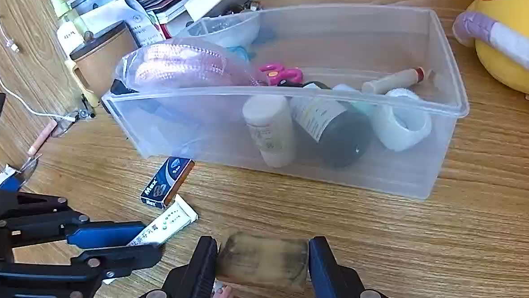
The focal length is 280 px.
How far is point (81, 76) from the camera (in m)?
0.349
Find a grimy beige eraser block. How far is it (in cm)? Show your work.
Pixel: (264, 264)
Edges: (259, 287), (265, 236)
Size in pixels = sqrt((265 - 259)**2 + (287 - 236)**2) = 51 px
True size ~ 2.2 cm
Depth = focal length * true size / size in pixels = 280 * 2.2 / 51 = 12.1 cm
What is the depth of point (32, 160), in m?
0.364
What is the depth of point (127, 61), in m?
0.169
